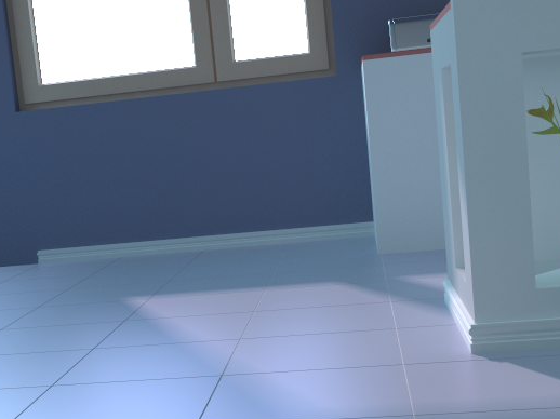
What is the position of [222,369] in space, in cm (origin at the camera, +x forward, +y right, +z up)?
(212, -13, -36)

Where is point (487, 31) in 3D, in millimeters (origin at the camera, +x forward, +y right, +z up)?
(2034, 421, 363)

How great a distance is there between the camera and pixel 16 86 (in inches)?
174

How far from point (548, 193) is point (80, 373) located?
3.97ft

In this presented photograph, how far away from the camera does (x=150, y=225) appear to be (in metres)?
4.37

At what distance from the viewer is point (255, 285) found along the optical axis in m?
3.23

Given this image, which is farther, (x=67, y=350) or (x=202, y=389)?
(x=67, y=350)

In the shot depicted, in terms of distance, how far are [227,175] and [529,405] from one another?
9.02 ft

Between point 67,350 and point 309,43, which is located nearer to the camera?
point 67,350

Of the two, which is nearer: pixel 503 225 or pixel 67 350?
pixel 503 225

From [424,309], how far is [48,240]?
2335 millimetres

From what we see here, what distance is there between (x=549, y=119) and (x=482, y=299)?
412 millimetres

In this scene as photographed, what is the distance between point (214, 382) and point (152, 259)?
7.25 feet

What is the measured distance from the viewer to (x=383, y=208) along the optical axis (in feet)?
12.1

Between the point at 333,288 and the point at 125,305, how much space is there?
671mm

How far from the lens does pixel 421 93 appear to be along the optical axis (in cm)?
363

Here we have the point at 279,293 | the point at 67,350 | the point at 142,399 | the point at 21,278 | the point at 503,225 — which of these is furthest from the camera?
the point at 21,278

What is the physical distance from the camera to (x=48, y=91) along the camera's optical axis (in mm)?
4385

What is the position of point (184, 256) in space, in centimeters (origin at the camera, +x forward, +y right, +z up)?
(419, -42, -21)

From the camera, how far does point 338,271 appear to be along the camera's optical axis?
3.37 m

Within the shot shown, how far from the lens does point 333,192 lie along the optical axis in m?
4.29

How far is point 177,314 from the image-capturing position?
2.83 metres

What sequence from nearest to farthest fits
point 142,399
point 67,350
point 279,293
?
point 142,399 → point 67,350 → point 279,293
